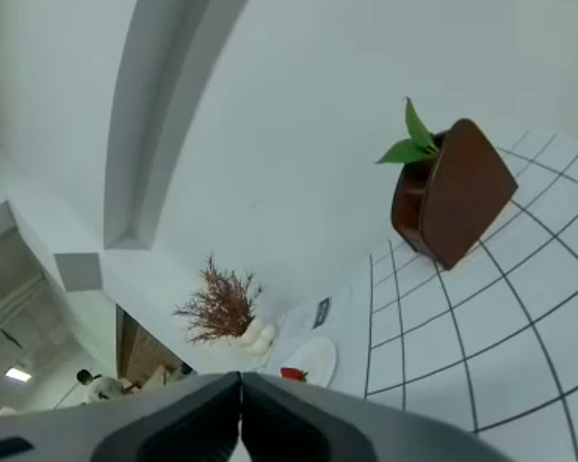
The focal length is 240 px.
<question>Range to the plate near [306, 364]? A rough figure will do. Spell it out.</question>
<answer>Three hundred seventy-five millimetres</answer>
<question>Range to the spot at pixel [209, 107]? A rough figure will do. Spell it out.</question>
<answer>Five hundred sixty-seven millimetres</answer>
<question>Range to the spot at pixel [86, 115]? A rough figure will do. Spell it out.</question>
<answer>Five hundred millimetres</answer>
